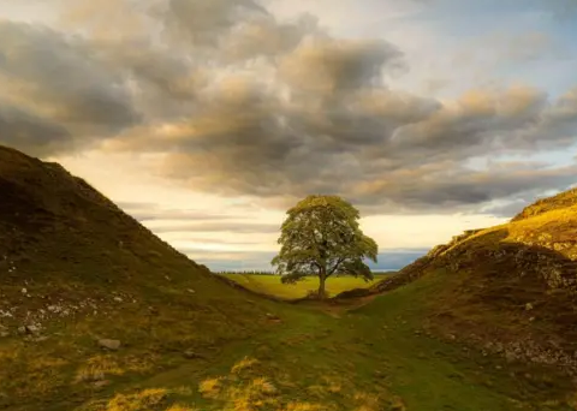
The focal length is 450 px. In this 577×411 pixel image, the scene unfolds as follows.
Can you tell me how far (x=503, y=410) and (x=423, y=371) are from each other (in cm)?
608

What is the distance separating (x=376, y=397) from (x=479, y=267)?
30102mm

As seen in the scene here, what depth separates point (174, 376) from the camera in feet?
84.8

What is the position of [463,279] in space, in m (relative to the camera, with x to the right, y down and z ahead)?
(19.58, 8.25, 49.71)

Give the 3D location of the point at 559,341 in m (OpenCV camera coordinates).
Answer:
(20.99, 10.55, 34.27)

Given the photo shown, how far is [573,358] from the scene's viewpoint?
32.3m

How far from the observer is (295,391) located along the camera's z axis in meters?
25.3

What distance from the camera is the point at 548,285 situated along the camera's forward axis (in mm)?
42011

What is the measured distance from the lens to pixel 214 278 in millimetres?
56212

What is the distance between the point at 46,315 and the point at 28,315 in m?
1.05

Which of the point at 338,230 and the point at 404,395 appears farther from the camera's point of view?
the point at 338,230

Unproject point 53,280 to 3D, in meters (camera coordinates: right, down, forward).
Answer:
(-17.99, 5.73, 35.84)

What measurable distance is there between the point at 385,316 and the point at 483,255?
50.6 feet

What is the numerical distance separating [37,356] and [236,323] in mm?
15832

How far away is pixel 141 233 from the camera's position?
55.9m

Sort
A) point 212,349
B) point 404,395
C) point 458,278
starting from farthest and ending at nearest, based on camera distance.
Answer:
point 458,278 → point 212,349 → point 404,395

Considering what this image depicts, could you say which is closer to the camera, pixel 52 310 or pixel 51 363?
pixel 51 363

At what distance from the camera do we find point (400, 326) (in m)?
43.2

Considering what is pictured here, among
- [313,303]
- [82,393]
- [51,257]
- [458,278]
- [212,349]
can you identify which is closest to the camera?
[82,393]

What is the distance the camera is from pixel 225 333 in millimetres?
35425

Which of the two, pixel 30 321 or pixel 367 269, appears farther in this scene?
pixel 367 269

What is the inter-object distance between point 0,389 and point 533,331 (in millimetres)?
36132

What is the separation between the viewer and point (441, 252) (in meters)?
69.2
